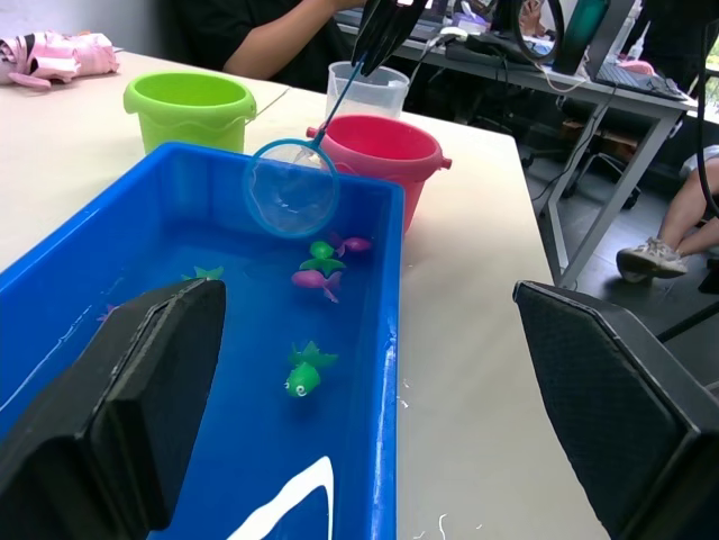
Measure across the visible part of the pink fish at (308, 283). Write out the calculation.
True size ~ 3.6 cm
Opposite edges: (292, 281), (337, 287)
Size in pixels = sqrt((337 - 292)**2 + (287 - 281)**2) = 45 px
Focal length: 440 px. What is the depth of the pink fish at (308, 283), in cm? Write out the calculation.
Distance = focal length * true size / size in pixels = 440 * 3.6 / 45 = 35.2 cm
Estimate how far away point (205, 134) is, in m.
0.406
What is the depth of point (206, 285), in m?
0.088
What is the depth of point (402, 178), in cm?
37.4
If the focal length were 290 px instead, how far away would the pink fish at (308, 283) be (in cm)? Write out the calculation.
Distance = focal length * true size / size in pixels = 290 * 3.6 / 45 = 23.2 cm
